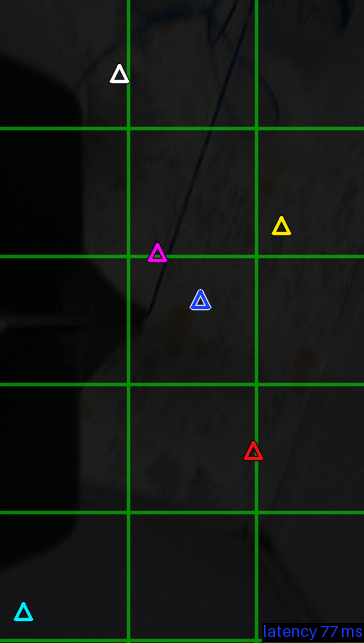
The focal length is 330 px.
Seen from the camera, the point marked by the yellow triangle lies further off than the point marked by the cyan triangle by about 15.9 centimeters.
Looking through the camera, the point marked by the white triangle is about 40.9 centimeters away.
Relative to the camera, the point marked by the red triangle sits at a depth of 48.4 centimeters.
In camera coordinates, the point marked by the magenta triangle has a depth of 43.4 centimeters.
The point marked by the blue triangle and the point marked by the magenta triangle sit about 8.7 centimeters from each other.
